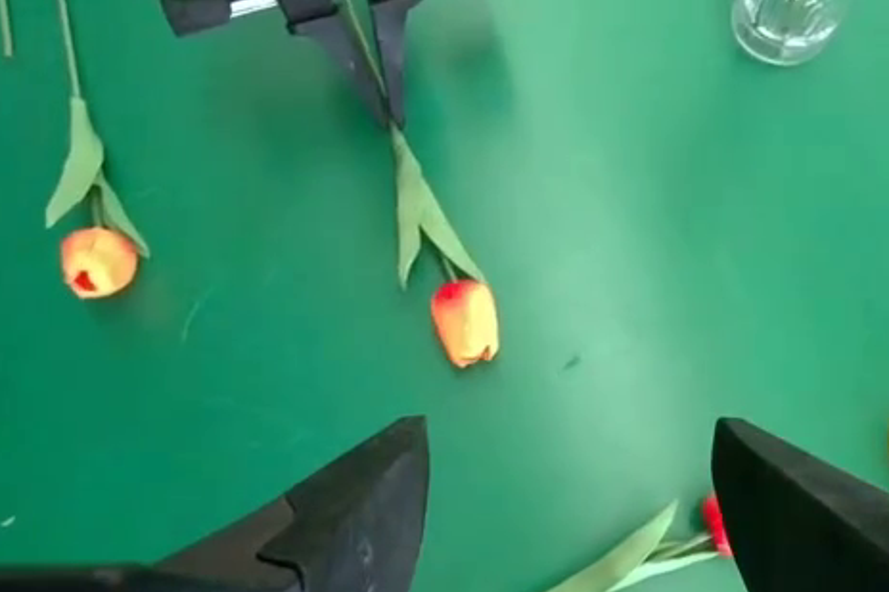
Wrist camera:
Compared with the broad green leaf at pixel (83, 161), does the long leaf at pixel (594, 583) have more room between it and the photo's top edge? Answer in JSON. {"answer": "yes"}
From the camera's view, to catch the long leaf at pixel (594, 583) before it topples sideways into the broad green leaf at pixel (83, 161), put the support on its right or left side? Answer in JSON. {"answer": "left"}
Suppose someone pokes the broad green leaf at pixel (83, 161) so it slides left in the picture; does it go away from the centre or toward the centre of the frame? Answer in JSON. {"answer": "away from the centre"}
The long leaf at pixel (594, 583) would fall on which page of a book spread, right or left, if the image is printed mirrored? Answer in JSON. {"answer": "left"}
